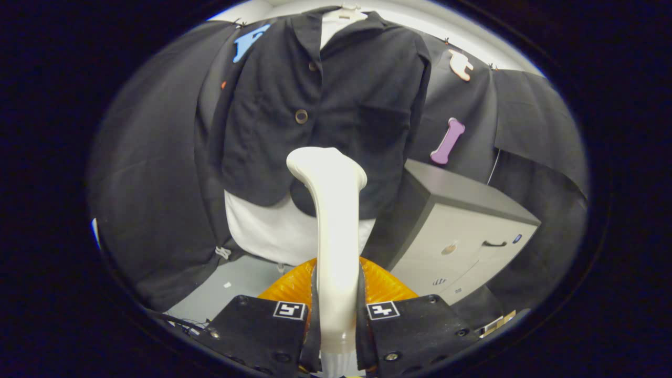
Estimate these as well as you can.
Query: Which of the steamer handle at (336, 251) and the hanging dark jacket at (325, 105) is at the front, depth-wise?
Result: steamer handle
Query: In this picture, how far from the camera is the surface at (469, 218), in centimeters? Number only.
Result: 26.3
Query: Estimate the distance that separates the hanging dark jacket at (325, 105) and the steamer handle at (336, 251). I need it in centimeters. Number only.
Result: 26.1
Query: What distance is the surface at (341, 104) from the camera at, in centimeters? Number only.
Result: 25.2
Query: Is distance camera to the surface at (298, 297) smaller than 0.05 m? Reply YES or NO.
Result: NO
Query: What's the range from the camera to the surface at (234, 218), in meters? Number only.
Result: 0.357
